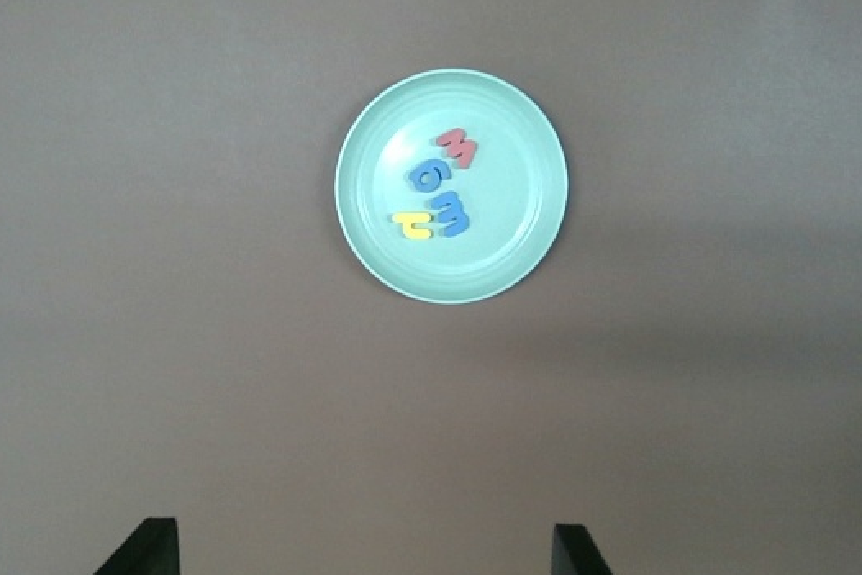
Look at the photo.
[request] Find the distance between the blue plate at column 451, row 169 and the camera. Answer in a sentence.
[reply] It's about 562 millimeters away.
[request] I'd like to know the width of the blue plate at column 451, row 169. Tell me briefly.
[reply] 199 millimeters wide.
